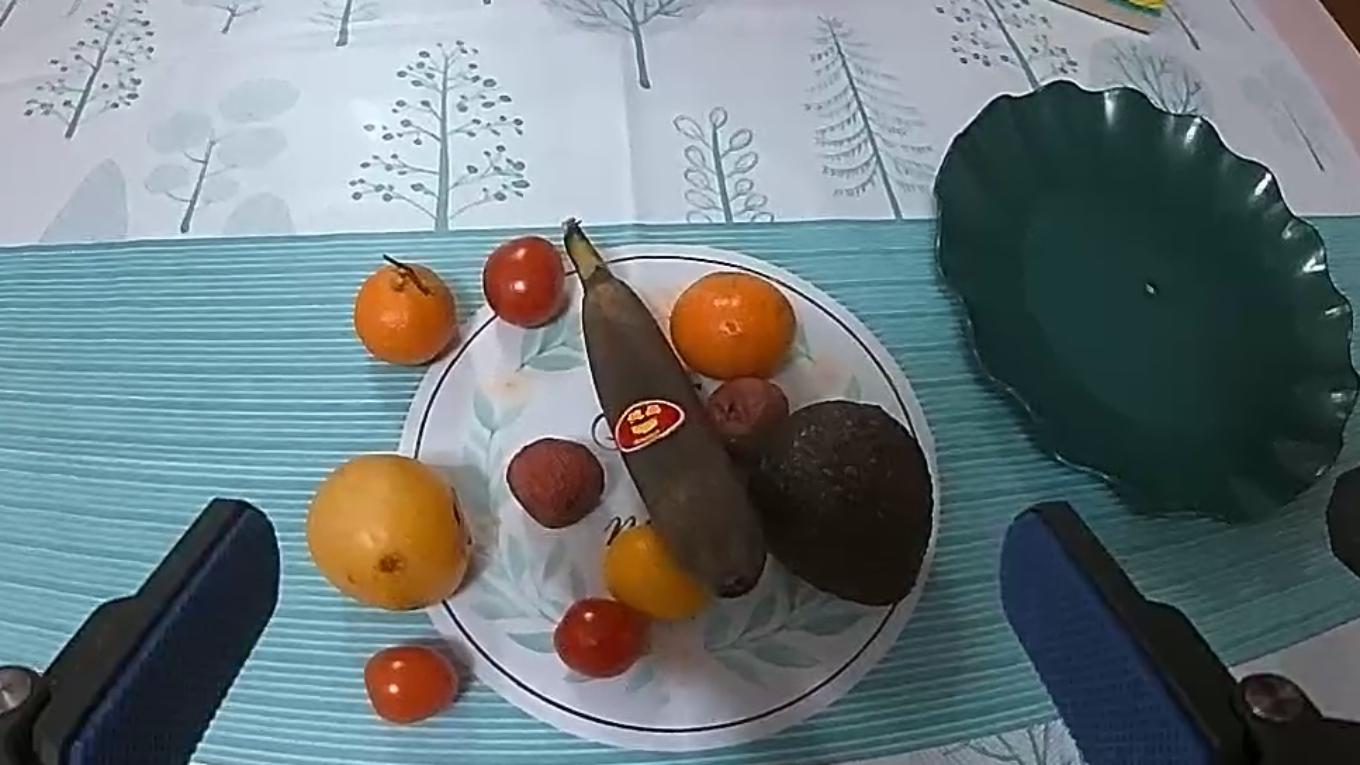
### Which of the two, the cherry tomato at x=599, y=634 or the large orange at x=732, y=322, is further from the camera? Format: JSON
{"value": "large orange"}

